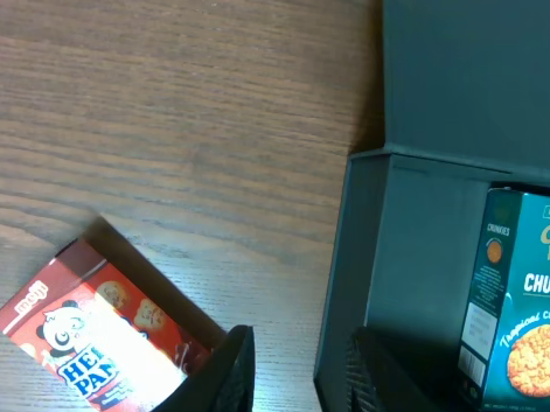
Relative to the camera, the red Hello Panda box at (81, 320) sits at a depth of 0.236 m.
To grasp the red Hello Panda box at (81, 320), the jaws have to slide left.
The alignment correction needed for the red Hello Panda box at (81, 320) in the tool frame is 0.135 m left and 0.094 m down.
